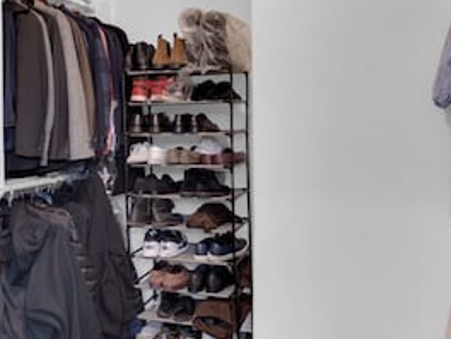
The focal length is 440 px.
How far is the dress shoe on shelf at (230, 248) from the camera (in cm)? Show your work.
Opposite edges: (208, 246), (248, 246)
Actual size ≈ 20.4 cm
Size in the image = 248 − 208 = 40 px
Distance = focal length × actual size / size in the image = 440 × 20.4 / 40 = 224.4 cm
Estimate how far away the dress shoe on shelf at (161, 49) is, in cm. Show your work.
Opposite edges: (164, 35), (157, 68)
Actual size ≈ 17.4 cm
Size in the image = √((164 − 157)² + (68 − 35)²) = 34 px
Distance = focal length × actual size / size in the image = 440 × 17.4 / 34 = 225.2 cm
